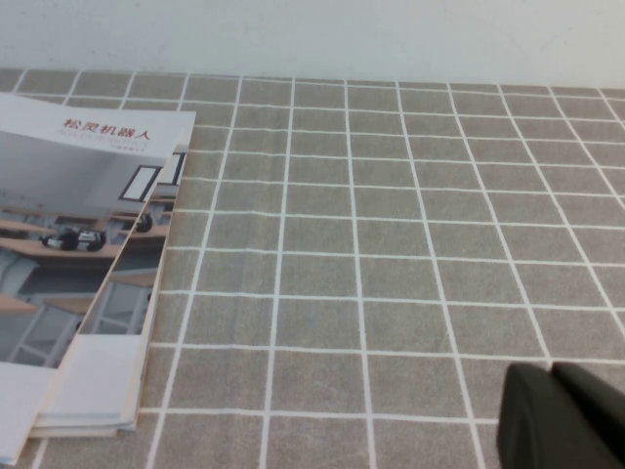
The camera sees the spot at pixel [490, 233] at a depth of 39.8 centimeters.
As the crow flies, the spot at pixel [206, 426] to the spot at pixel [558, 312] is 21.0 centimeters.
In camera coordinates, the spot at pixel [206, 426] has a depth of 27.6 centimeters.
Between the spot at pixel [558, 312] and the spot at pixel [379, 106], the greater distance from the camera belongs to the spot at pixel [379, 106].
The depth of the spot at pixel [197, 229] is 38.1 centimeters.
